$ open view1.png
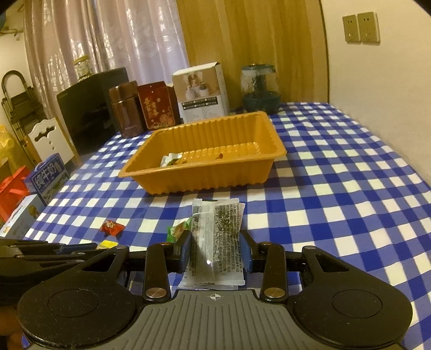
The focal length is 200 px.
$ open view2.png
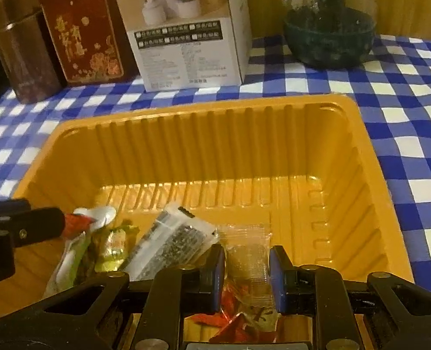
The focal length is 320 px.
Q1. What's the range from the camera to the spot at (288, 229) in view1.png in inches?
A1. The spot at (288, 229) in view1.png is at a depth of 9.7in.

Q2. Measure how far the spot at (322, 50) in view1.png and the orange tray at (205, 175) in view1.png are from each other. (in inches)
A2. As the crow flies, the spot at (322, 50) in view1.png to the orange tray at (205, 175) in view1.png is 26.3in.

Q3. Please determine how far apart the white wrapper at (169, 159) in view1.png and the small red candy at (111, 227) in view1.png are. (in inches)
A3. The direct distance between the white wrapper at (169, 159) in view1.png and the small red candy at (111, 227) in view1.png works out to 7.8in.

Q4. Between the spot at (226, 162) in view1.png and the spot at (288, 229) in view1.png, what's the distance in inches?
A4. Between the spot at (226, 162) in view1.png and the spot at (288, 229) in view1.png, the distance is 4.9in.

